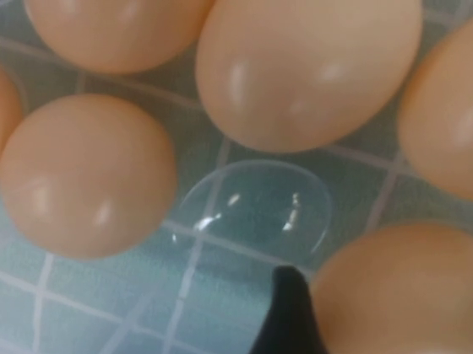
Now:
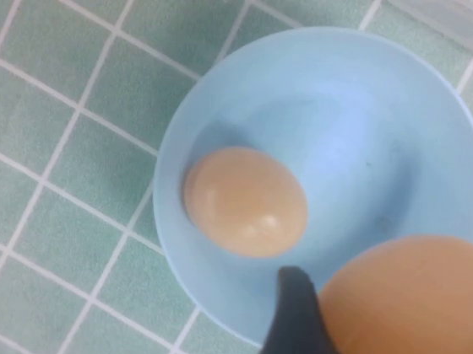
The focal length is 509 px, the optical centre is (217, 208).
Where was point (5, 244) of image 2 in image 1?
out of view
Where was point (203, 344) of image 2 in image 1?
out of view
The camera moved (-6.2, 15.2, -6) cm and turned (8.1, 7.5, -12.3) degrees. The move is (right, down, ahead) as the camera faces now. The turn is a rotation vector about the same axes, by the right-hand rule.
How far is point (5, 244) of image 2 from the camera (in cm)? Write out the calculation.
Same point in image 1: out of view, so can't triangulate
Depth by eye ~ 25.4 cm
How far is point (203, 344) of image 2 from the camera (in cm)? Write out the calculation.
Same point in image 1: out of view, so can't triangulate
Depth by eye ~ 24.7 cm
